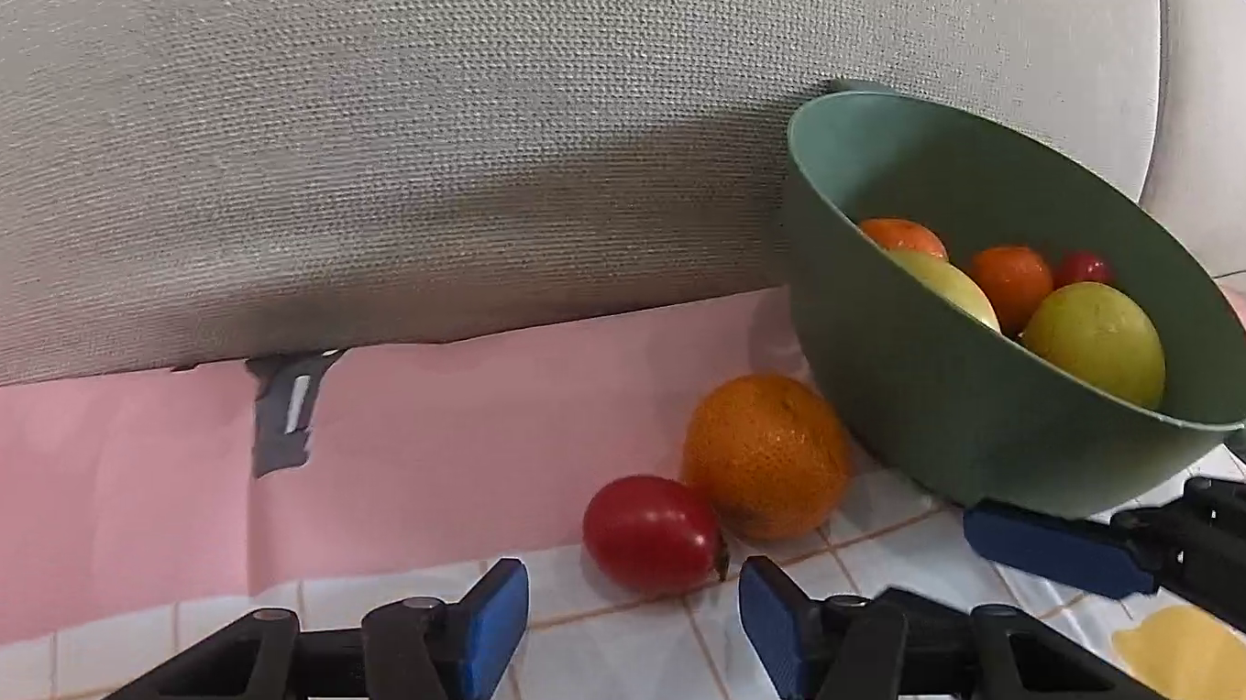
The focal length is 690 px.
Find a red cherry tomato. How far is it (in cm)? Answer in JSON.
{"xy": [654, 534], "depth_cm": 16.2}
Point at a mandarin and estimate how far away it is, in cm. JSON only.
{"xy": [766, 454], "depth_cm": 17.1}
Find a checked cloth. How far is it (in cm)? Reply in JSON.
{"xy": [629, 679], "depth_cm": 15.5}
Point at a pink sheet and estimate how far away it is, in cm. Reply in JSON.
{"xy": [125, 496], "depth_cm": 16.3}
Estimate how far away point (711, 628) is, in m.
0.168
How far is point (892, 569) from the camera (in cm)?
18.6
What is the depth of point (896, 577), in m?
0.184
